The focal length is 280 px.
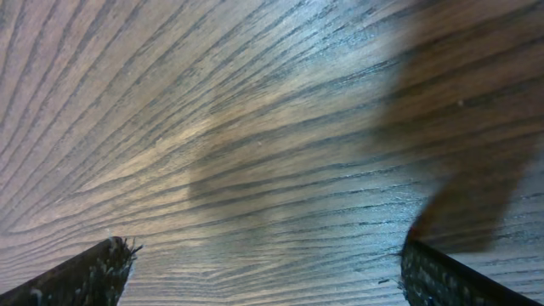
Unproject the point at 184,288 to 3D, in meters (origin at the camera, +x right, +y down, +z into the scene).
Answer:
(-0.052, 0.084, 0.169)

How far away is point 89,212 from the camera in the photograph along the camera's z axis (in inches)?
6.85

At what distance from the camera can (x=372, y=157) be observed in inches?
3.54

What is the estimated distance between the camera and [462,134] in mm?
77

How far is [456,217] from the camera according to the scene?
8.8 centimetres

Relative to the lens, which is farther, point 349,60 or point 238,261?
point 238,261

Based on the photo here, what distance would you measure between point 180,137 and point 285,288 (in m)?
0.09

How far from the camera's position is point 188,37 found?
97 millimetres

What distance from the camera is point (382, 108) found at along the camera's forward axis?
8.2cm

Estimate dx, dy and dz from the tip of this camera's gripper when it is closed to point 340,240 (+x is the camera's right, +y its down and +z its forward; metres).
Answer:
(0.028, 0.001, 0.014)

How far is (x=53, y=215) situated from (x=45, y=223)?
1.9cm

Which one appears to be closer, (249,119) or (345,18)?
(345,18)

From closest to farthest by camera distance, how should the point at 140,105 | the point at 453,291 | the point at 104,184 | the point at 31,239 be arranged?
the point at 453,291
the point at 140,105
the point at 104,184
the point at 31,239

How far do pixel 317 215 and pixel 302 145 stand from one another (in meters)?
0.03

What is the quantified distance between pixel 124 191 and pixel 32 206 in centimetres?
11.1

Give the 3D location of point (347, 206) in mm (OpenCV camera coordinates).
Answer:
(29, 20, 101)

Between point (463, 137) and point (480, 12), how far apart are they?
3.2 centimetres

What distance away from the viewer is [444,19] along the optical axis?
6.8 cm

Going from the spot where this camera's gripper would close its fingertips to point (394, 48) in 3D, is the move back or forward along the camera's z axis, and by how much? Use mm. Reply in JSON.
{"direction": "back", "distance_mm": 20}

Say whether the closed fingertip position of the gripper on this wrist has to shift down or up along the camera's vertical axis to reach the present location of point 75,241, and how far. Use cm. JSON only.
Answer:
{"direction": "down", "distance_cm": 3.1}

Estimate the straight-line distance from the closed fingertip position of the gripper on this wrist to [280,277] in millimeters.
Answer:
45

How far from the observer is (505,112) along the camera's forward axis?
0.07 metres

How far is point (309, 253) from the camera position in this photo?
4.64 inches

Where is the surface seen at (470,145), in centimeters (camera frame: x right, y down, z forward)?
(5.7, -0.2, 7.8)

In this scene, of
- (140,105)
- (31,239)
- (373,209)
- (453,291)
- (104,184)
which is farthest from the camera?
(31,239)

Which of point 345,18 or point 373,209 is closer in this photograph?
point 345,18

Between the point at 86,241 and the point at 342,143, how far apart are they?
0.20 meters
